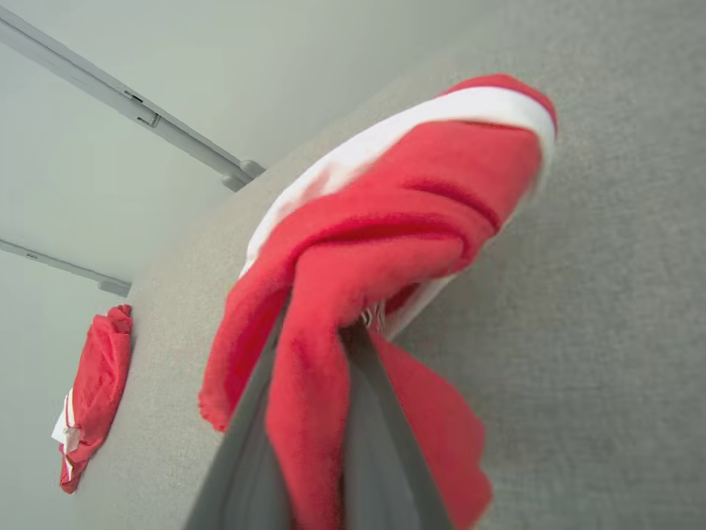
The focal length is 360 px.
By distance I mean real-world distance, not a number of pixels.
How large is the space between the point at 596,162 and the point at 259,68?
1.853 feet

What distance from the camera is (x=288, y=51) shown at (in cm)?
54.7

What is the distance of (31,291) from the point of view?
1.096m

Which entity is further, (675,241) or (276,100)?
(276,100)

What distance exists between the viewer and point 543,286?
14.5 centimetres

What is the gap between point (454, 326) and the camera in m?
0.158

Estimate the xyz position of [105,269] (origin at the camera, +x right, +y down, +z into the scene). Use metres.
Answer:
(-0.920, 0.019, 1.241)

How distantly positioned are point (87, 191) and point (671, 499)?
3.542ft

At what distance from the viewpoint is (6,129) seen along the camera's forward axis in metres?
0.632

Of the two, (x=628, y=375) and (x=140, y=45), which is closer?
(x=628, y=375)

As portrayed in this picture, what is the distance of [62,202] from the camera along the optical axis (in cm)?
86.0

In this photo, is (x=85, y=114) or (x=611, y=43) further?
(x=85, y=114)

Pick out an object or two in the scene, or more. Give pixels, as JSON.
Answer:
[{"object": "garment", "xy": [395, 221]}]

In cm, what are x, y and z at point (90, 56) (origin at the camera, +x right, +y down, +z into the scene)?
(-42.5, -34.2, 52.9)

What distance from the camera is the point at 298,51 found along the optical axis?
547 mm

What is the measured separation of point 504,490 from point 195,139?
74.8 centimetres

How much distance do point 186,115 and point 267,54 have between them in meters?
0.217

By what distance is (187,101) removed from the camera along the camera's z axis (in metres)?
0.627
